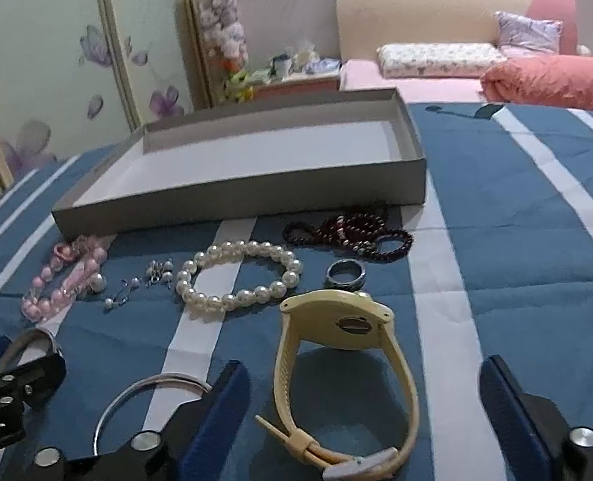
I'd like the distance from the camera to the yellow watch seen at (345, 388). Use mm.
153
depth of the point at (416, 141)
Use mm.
266
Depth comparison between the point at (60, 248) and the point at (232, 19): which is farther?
point at (232, 19)
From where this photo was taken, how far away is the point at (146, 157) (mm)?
449
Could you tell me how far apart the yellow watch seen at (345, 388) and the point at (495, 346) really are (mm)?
73
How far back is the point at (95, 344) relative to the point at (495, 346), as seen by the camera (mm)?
53
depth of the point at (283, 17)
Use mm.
1988
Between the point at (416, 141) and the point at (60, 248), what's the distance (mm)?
312
